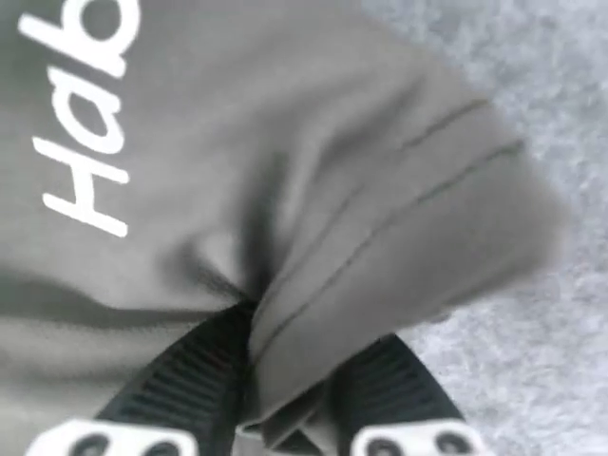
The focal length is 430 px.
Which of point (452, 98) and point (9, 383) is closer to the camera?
point (452, 98)

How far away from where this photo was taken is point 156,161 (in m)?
0.094

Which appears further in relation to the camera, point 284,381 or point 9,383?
point 9,383

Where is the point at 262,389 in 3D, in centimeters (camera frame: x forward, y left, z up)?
(10.3, 1.2, -3.9)

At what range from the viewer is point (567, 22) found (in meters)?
0.081

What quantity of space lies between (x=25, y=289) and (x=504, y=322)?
4.97 inches

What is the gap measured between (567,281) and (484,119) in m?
0.051

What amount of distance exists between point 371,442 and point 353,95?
65 mm

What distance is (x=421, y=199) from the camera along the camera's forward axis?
0.091 meters

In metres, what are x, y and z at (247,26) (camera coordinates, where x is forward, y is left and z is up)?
(0.079, 0.012, 0.037)

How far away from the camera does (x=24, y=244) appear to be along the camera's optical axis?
105 millimetres

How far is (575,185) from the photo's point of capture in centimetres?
9.6

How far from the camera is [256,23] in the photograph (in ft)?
0.259

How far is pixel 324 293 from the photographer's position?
0.322ft

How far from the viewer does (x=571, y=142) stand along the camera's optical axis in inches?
3.60

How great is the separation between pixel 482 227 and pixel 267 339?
57 mm

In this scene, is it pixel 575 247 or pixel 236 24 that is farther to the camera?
pixel 575 247

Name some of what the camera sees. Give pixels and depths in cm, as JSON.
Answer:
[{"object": "black shirt", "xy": [285, 190], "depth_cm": 9.7}]
